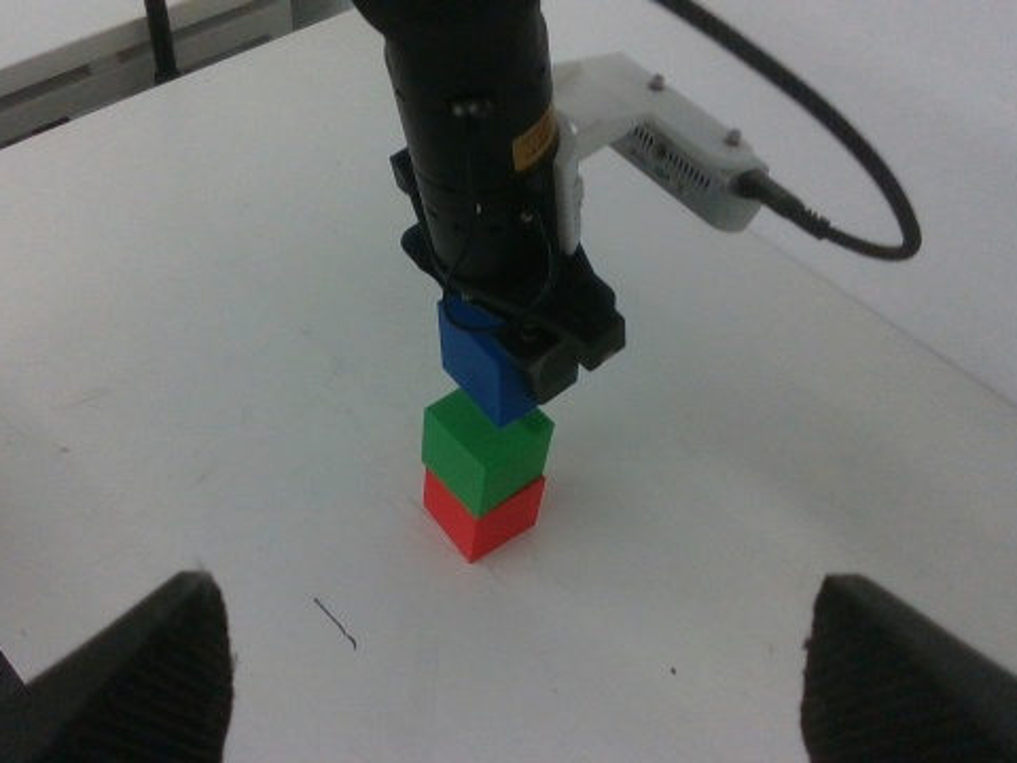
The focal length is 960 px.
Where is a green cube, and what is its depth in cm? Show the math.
Location: (484, 458)
Edge pixels: (446, 397), (526, 485)
Size in the image = √((526 - 446)² + (485 - 397)²) = 119 px
Physical size ≈ 6.5 cm
Depth = focal length · physical size / size in the image = 960 · 6.5 / 119 = 52.4 cm
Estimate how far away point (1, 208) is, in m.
0.697
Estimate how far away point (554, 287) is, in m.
0.358
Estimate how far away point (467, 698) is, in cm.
50.9
